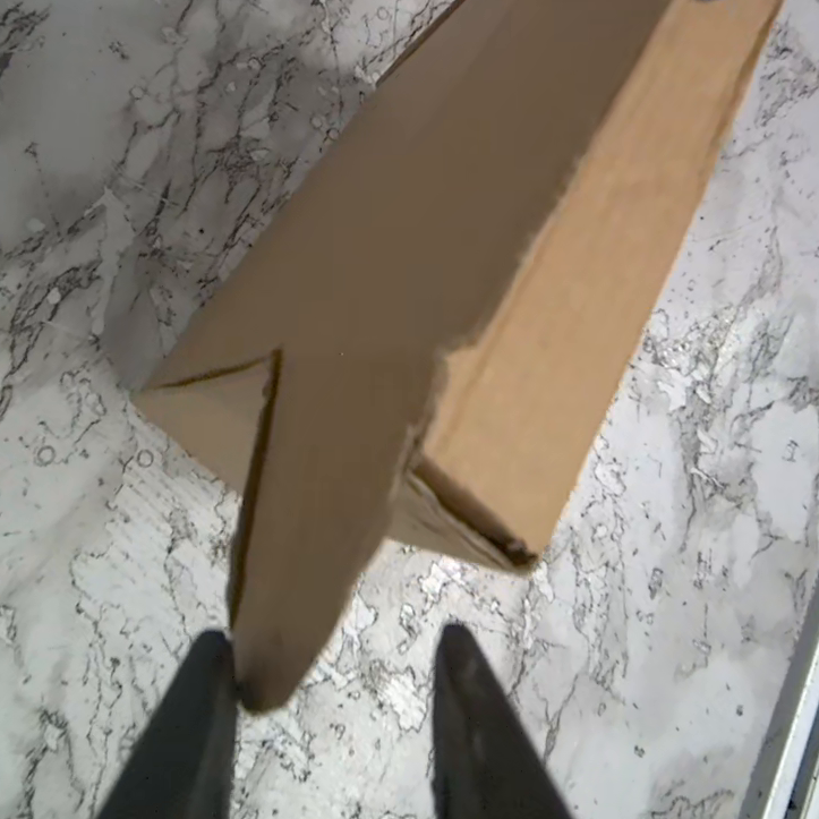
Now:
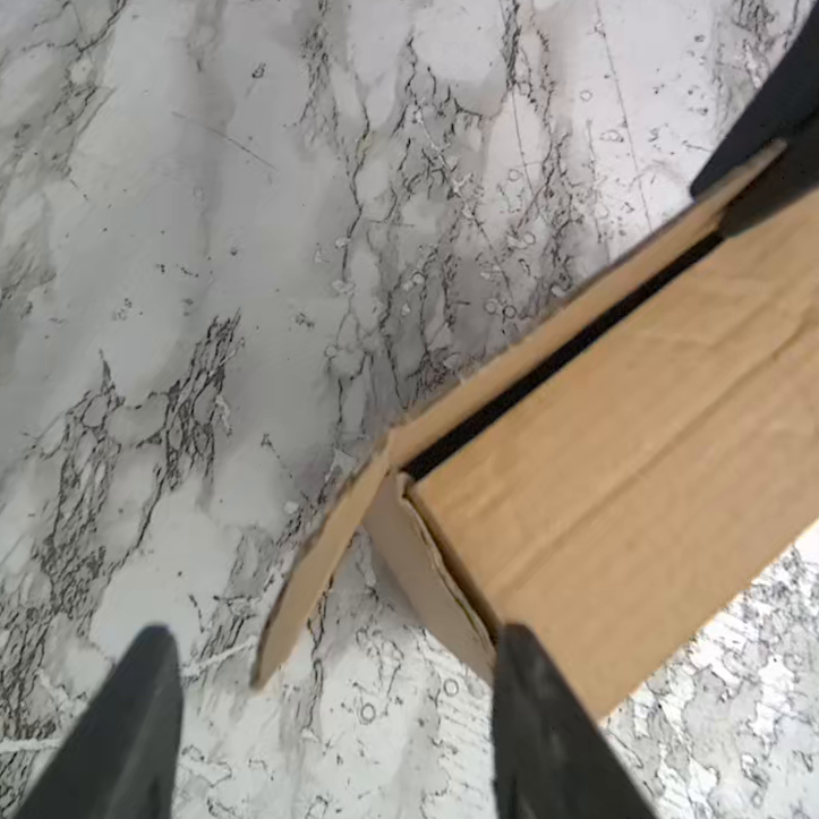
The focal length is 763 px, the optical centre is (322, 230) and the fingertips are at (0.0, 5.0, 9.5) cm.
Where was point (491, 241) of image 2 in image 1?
[339, 63]
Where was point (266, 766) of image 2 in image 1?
out of view
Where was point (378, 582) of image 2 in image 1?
[106, 335]
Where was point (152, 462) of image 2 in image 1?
out of view
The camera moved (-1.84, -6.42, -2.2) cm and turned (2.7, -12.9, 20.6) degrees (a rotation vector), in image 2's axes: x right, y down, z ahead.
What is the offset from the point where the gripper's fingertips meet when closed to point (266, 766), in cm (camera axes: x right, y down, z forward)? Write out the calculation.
In image 1: out of view, so can't triangulate
Depth ≈ 25.8 cm
Right of the camera ≈ -1.9 cm
Down from the camera ≈ 17.0 cm
From the fingertips = (right, down, depth) - fingertips = (-1.9, 17.0, 25.8) - (0.0, 5.0, 9.5) = (-1.9, 12.0, 16.3) cm
Between the fingers? no
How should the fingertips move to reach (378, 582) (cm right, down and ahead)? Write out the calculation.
In image 1: (106, 335)
Lens distortion: small, but non-square pixels can throw off triangulation
Depth ≈ 27.7 cm
Right of the camera ≈ 2.0 cm
Down from the camera ≈ 12.0 cm
From the fingertips = (right, down, depth) - fingertips = (2.0, 12.0, 27.7) - (0.0, 5.0, 9.5) = (2.0, 7.0, 18.2) cm
Between the fingers? no
